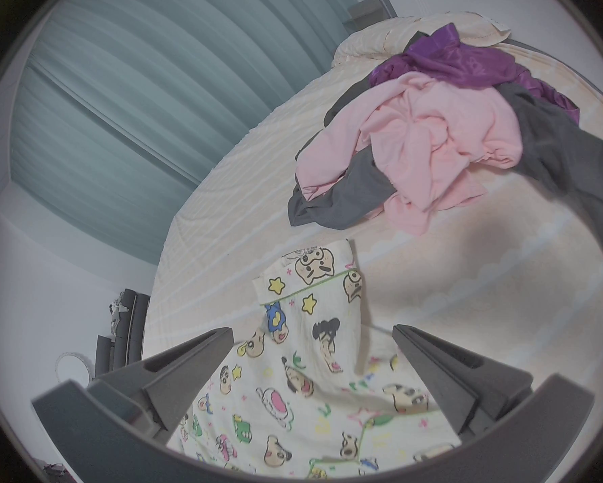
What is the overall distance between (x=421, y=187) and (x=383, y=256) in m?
0.08

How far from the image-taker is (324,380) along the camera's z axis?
0.481 feet

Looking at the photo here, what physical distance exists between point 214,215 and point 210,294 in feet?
1.00

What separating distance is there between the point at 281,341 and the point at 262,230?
0.689 feet

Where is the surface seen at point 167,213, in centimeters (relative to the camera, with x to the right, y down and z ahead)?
(-129.7, -27.2, 145.1)

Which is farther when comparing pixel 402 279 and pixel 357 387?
pixel 402 279

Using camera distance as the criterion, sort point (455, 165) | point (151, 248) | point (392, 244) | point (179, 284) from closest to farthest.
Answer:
point (455, 165)
point (392, 244)
point (179, 284)
point (151, 248)

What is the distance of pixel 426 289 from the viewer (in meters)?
0.14

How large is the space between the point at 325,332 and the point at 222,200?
0.57m

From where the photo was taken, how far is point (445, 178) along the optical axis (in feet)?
0.41

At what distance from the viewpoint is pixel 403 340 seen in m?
0.07

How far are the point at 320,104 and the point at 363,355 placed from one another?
0.62 m

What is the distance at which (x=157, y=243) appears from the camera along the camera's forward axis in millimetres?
1700

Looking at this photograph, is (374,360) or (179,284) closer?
(374,360)

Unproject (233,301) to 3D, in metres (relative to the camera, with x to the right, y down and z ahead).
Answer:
(-0.128, 0.111, 0.306)

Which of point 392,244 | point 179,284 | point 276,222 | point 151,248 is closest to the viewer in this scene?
point 392,244

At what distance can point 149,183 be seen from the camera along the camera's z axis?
1.18 m

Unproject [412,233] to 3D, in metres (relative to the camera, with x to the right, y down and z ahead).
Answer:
(0.118, -0.009, 0.168)

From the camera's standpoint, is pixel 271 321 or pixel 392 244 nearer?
pixel 392 244

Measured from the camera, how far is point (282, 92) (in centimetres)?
93.3

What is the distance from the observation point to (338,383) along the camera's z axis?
0.14m

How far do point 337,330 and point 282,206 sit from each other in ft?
0.80

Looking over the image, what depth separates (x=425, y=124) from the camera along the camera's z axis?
12.8 centimetres
